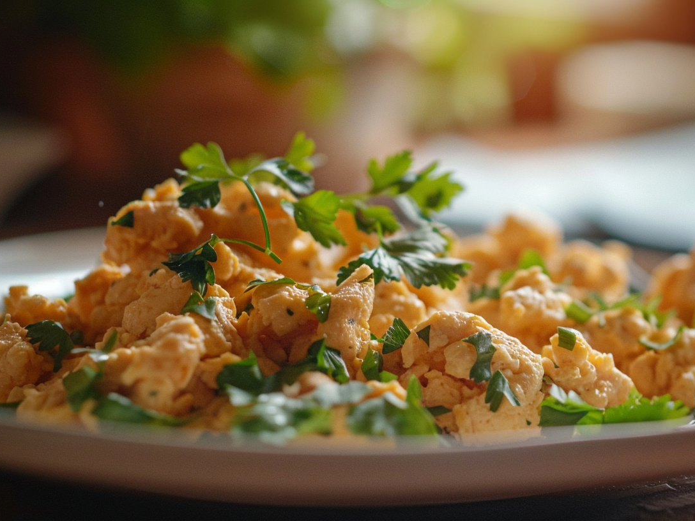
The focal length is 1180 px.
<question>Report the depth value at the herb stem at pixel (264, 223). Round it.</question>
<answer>30cm</answer>
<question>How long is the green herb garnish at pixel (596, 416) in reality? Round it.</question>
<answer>3cm</answer>
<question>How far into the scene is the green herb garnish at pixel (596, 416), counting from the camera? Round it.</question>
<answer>27cm</answer>
